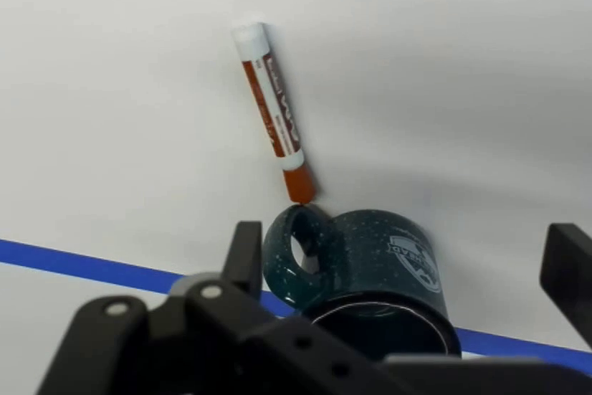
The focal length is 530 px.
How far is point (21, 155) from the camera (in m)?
0.37
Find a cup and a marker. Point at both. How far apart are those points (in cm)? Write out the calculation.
Cup: pixel (369, 295), depth ≈ 28.6 cm
Marker: pixel (251, 41), depth ≈ 30.6 cm
Gap across the image ≈ 15.9 cm
Depth gap = 30.6 - 28.6 = 2.0 cm
Distance = √(gap across the image² + depth gap²) = √(15.9² + 2.0²) = 16.0 cm
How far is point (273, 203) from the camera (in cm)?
36.7
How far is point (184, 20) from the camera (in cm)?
31.2
